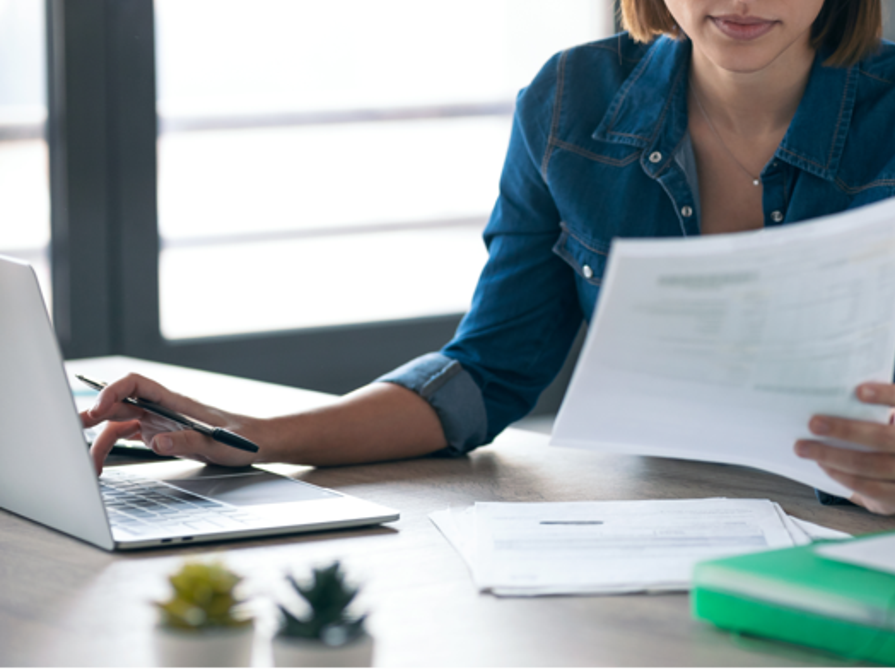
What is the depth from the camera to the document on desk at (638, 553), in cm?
163.6
